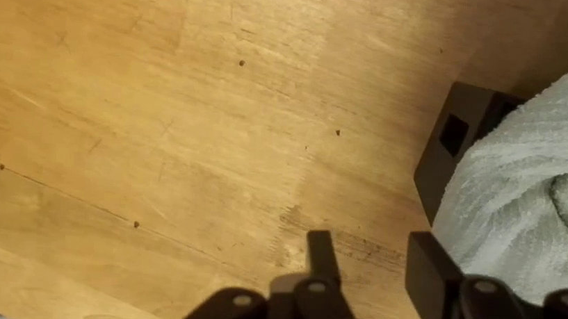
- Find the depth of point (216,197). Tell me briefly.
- Depth: 42.9 cm.
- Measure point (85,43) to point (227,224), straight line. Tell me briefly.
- roughly 18.8 cm
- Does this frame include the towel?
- yes
